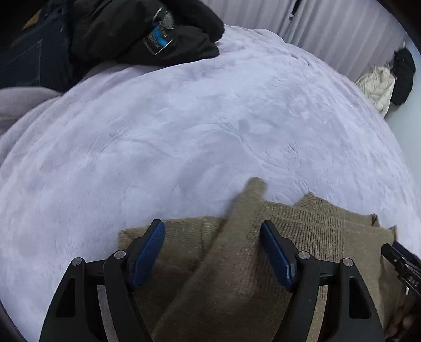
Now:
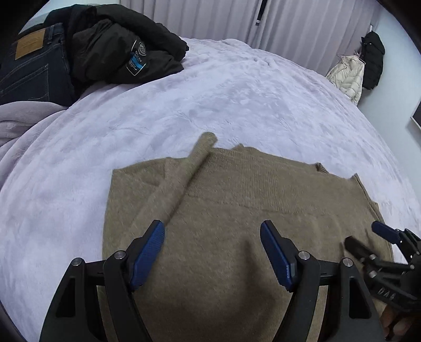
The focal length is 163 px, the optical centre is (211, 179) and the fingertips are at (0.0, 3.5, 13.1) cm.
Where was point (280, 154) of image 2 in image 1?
[347, 204]
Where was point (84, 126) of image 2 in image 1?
[75, 126]
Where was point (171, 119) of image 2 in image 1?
[210, 133]
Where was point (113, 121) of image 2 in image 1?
[117, 123]
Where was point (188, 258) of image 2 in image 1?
out of view
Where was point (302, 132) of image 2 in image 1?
[361, 167]
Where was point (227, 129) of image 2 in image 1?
[294, 163]
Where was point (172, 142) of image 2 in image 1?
[215, 182]
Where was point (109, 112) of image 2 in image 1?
[113, 105]
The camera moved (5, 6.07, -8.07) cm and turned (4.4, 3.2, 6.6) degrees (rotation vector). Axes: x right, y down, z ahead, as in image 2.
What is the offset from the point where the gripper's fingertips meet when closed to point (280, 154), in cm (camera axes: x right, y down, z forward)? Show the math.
Match in image 1: (347, 204)
Lens distortion: too large to triangulate
Estimated depth ≈ 22.7 cm
Right of the camera ≈ 10.4 cm
Down from the camera ≈ -3.8 cm
From the fingertips = (right, down, depth) - fingertips = (10.4, -3.8, 22.7) - (0.0, 3.5, 13.1) = (10.4, -7.3, 9.6) cm
Between the fingers? no
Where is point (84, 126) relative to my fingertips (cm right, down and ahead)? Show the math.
Match in image 1: (75, 126)
Lens distortion: too large to triangulate
Estimated depth ≈ 20.8 cm
Right of the camera ≈ -22.3 cm
Down from the camera ≈ -9.3 cm
From the fingertips = (right, down, depth) - fingertips = (-22.3, -9.3, 20.8) - (0.0, 3.5, 13.1) = (-22.3, -12.8, 7.7) cm
Between the fingers? no
